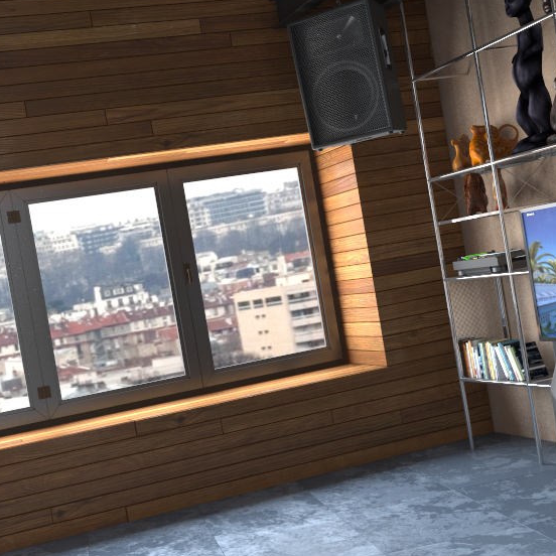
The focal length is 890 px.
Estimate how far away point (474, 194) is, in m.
4.873
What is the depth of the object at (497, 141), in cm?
470.3
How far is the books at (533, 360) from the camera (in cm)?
468.8
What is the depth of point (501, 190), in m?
4.710
